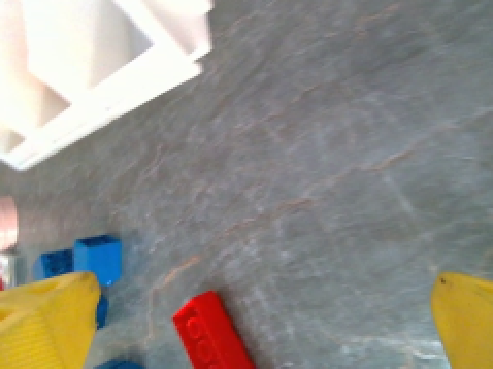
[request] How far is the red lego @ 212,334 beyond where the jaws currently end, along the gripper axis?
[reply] about 7.3 centimeters
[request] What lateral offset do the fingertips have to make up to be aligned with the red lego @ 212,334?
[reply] left by 3.4 centimeters
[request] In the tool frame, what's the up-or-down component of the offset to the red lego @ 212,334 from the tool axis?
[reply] down by 11.8 centimeters
